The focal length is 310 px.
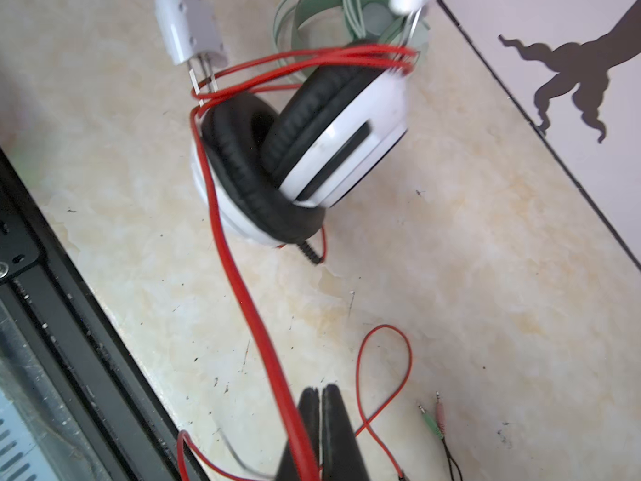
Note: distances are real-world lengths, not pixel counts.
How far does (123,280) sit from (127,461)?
0.167m

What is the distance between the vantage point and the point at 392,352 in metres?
0.405

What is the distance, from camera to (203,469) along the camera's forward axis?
1.067ft

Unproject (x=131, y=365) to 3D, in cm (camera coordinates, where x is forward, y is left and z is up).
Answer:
(32.7, 19.6, -12.1)

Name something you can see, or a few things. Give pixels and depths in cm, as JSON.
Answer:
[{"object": "white-and-black headphones", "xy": [340, 156], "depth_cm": 16.1}]

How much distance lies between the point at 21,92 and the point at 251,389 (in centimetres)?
41.3

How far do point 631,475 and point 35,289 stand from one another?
0.797 meters

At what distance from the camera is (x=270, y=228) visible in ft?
0.595

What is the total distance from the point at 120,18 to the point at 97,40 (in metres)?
0.044

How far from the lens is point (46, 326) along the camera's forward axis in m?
0.313

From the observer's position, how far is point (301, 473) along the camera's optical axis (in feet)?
0.210

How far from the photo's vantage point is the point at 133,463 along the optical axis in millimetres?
313

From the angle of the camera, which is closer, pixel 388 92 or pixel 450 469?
pixel 388 92

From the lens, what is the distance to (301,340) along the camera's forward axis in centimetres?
37.7

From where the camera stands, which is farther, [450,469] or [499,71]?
[499,71]

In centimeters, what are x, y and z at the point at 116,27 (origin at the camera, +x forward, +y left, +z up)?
(39.5, 26.9, 26.3)

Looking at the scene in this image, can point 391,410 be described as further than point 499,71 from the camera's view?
No

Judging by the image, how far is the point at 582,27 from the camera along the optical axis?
481 millimetres
